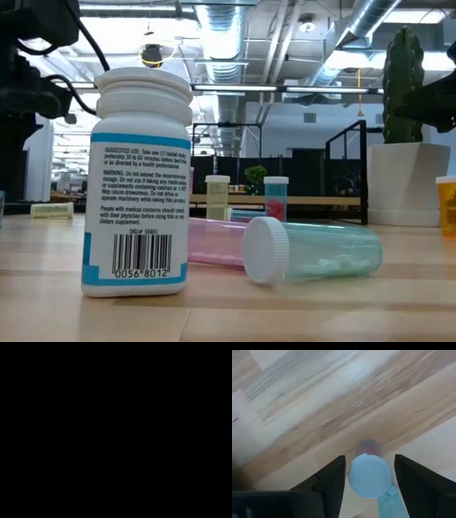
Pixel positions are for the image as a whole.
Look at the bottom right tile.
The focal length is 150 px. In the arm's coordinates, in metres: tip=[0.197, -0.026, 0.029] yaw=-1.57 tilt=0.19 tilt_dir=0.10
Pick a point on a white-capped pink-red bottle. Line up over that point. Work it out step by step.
White-capped pink-red bottle: pixel (368, 476)
Going straight down, the gripper lands at: (370, 461)
Error right in the image ≈ -0.002 m
Error up in the image ≈ -0.002 m
Image right, in the arm's axes = (cos(yaw), sin(yaw)) = (cos(-1.57), sin(-1.57)) = (0.001, -1.000)
Image up, in the arm's axes = (-sin(yaw), cos(yaw)) = (1.000, 0.001)
Move = error right × image right + error up × image up = -0.002 × (0.001, -1.000) + (-0.002) × (1.000, 0.001) = (-0.002, 0.002) m
Target = tip + move = (0.197, -0.026) + (-0.002, 0.002) = (0.195, -0.024) m
Distance to move = √((-0.002)² + 0.002²) = 0.003 m
Lined up to begin with (within 0.02 m)? 0.003 < 0.02, so yes
